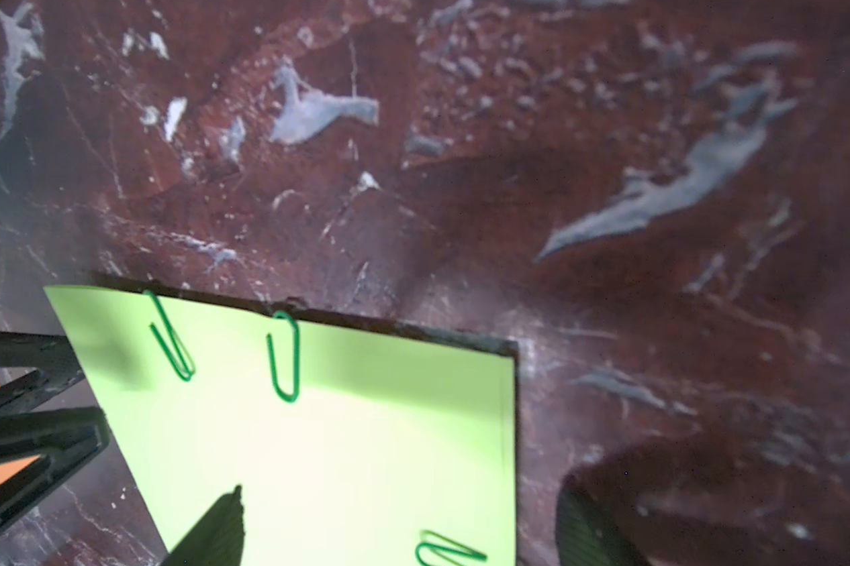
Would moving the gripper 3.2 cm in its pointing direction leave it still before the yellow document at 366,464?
No

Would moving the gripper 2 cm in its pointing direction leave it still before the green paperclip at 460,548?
No

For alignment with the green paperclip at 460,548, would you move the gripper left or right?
Right

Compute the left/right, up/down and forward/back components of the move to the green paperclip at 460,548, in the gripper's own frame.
Right: 1.5 cm; down: 2.4 cm; forward: 0.9 cm

